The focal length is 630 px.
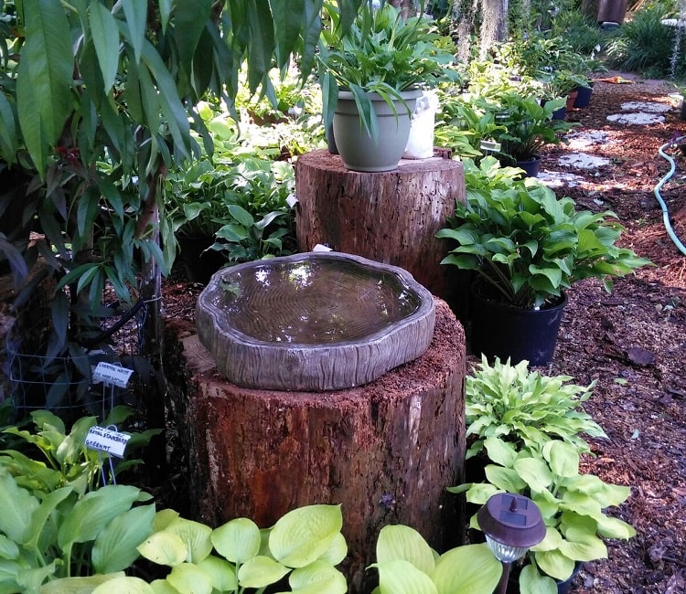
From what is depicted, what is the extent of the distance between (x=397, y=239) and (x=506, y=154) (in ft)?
7.56

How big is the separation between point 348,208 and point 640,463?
59.7 inches

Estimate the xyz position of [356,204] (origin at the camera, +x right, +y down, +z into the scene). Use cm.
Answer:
(6, -40, 276)

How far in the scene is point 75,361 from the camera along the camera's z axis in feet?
5.64

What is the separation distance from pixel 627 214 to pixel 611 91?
6.17 metres

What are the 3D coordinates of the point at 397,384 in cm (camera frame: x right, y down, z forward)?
(12, 20, 145)

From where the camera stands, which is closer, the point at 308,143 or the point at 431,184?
the point at 431,184

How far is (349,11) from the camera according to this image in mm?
927

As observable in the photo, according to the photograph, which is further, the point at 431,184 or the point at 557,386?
the point at 431,184

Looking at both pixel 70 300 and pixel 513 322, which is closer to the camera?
pixel 70 300

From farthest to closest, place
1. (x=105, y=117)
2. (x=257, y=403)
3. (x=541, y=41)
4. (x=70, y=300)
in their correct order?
(x=541, y=41) > (x=70, y=300) > (x=257, y=403) > (x=105, y=117)

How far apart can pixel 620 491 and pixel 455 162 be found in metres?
1.75

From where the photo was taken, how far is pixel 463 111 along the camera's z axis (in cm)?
486

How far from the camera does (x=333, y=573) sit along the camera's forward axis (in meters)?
1.30

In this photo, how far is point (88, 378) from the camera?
1.76m

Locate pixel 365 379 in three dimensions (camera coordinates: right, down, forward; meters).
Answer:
(0.05, 0.19, 1.43)

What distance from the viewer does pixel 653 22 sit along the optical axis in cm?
1173

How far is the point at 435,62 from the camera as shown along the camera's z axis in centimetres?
263

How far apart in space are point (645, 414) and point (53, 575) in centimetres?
219

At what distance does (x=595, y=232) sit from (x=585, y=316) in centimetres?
70

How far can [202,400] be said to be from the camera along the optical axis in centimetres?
146

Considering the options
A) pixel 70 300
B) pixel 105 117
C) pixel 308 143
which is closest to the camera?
pixel 105 117

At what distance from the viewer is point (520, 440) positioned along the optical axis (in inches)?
75.6
